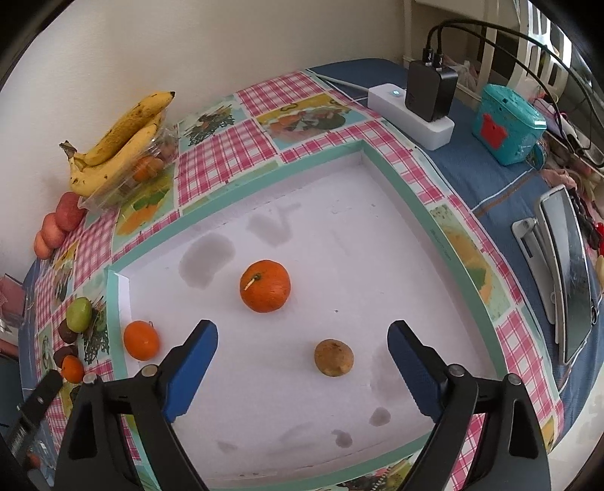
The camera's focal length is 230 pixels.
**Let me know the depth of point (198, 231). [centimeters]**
about 19.1 cm

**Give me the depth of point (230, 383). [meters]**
about 0.142 m

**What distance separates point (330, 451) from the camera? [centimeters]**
about 11.4 cm

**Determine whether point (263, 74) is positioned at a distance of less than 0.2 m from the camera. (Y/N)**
N

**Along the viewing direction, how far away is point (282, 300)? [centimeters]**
about 14.3 cm

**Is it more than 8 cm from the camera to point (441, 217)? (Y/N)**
Y

